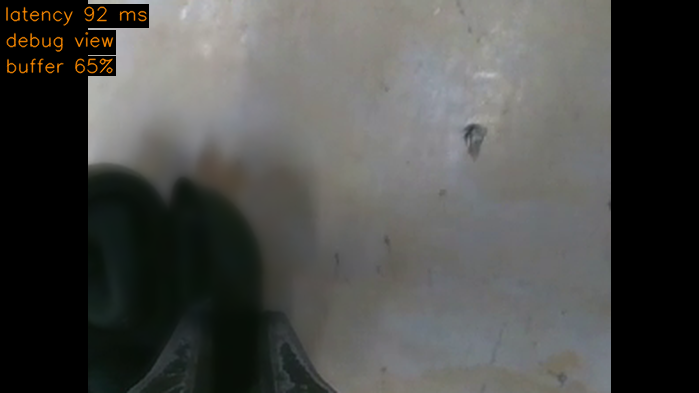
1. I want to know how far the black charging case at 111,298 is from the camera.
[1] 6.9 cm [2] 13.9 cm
2
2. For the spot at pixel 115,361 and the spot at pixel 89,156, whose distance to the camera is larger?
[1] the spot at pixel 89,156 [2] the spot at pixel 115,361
1
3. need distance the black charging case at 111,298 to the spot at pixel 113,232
1.3 cm.
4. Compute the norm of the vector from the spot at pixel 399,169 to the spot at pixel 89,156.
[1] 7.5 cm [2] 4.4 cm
1
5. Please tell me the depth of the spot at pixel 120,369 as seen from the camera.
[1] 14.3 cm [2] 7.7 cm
1
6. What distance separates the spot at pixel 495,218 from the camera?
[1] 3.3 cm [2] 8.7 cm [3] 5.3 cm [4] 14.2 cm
4
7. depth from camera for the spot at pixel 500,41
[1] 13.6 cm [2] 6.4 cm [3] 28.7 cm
1
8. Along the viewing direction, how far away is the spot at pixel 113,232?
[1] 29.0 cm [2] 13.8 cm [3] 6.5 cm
2
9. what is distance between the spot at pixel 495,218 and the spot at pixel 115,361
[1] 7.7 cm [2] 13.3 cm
1
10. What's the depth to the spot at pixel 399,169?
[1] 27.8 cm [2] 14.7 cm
2
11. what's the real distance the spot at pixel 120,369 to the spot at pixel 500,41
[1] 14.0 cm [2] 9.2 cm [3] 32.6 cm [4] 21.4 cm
2
